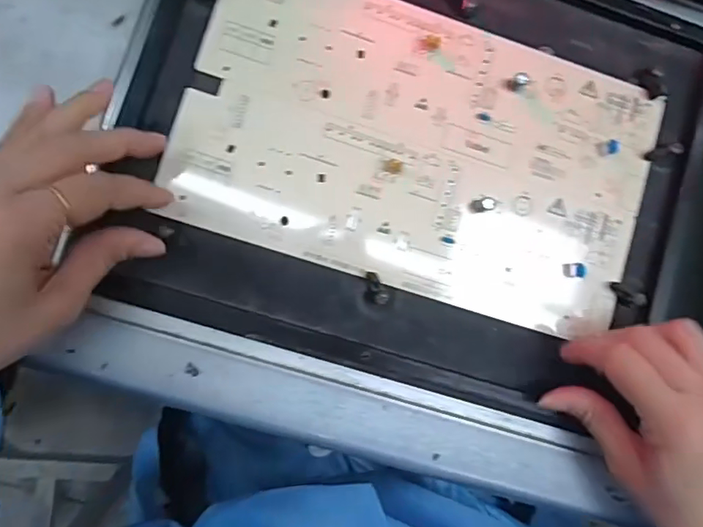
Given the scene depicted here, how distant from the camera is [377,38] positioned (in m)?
0.32

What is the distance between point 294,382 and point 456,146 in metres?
0.17

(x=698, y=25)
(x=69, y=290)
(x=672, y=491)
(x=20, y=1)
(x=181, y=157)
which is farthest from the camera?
(x=20, y=1)

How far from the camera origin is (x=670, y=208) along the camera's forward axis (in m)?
0.33

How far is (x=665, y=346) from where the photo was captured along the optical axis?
0.927ft

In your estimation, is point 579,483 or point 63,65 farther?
point 63,65

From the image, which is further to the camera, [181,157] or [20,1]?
[20,1]

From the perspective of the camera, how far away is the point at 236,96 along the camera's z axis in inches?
12.26

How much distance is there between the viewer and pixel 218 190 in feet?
1.02

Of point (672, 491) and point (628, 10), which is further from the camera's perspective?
point (628, 10)

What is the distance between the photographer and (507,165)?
1.081 feet

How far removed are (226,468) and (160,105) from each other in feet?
0.94

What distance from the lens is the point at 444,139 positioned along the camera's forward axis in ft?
1.06

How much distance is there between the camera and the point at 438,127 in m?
0.32

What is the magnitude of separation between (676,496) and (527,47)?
0.878ft

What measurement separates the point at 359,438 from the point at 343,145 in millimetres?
175

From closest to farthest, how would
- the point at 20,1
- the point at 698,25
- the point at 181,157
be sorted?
the point at 181,157, the point at 698,25, the point at 20,1

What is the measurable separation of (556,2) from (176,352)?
0.32 m

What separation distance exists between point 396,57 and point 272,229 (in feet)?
0.43

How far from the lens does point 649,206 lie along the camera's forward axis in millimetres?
337

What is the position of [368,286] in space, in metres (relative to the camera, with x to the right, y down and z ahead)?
(0.011, 0.013, 0.320)

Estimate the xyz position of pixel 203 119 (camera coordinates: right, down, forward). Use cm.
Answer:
(-8.8, -8.6, 30.9)

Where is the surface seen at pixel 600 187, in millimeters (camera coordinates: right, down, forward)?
(163, -51, 334)
